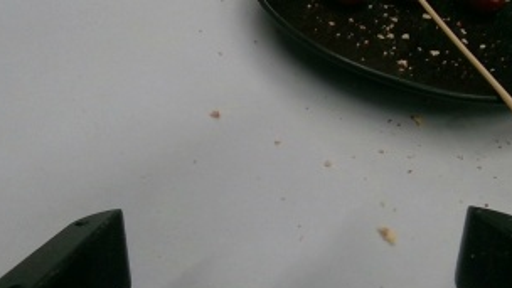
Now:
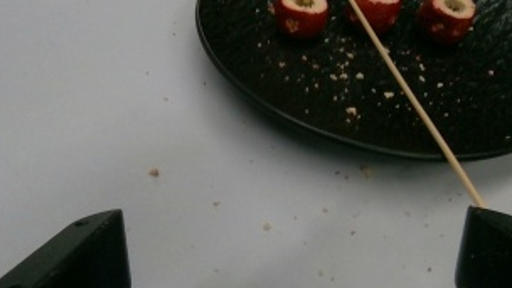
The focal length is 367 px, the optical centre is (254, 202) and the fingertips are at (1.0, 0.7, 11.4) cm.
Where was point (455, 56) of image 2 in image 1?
[494, 23]
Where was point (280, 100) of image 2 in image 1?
[334, 48]
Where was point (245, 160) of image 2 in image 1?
[300, 108]
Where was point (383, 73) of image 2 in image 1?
[427, 35]
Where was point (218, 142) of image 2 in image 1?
[273, 91]
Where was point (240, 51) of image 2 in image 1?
[292, 9]
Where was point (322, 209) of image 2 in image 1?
[378, 151]
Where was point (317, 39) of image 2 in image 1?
[361, 5]
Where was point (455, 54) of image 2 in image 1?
[494, 22]
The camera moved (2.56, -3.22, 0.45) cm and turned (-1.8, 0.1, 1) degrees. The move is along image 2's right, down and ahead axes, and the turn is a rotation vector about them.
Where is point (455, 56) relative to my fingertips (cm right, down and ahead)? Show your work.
Match in image 1: (494, 23)
Lens distortion: small
Corrected for the turn = (494, 23) rotated by (1.8, -0.1, -1) degrees = (494, 4)
Disparity in y = 4 - 56 = -52 px
Pixels from centre = 4 - 202 = -198 px
Depth = (focal length · move down - pixels from centre · move ahead) / disparity = (367 · (-3.22) - (-198) · 0.45) / (-52) = (-1181.74 - (-89.1)) / (-52) = -1092.64 / (-52) = 21.0 cm
Right of the camera ≈ 11.6 cm
Down from the camera ≈ -8.5 cm
Offset = (right, down, depth) - fingertips = (11.6, -8.5, 21.0) - (1.0, 0.7, 11.4) = (10.6, -9.2, 9.6) cm
Between the fingers? no
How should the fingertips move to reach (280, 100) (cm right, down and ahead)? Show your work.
Match in image 1: (334, 48)
Lens distortion: small
Corrected for the turn = (334, 48) rotated by (1.8, -0.1, -1) degrees = (332, 33)
Disparity in y = 33 - 100 = -67 px
Pixels from centre = 33 - 202 = -169 px
Depth = (focal length · move down - pixels from centre · move ahead) / disparity = (367 · (-3.22) - (-169) · 0.45) / (-67) = (-1181.74 - (-76.05)) / (-67) = -1105.69 / (-67) = 16.5 cm
Right of the camera = (x - centre x) · depth / focal length = (280 - 254) · 16.5 / 367 = 1.2 cm
Down from the camera = (y - centre y) · depth / focal length = (100 - 202) · 16.5 / 367 = -4.6 cm
Offset = (right, down, depth) - fingertips = (1.2, -4.6, 16.5) - (1.0, 0.7, 11.4) = (0.2, -5.3, 5.1) cm
Between the fingers? no
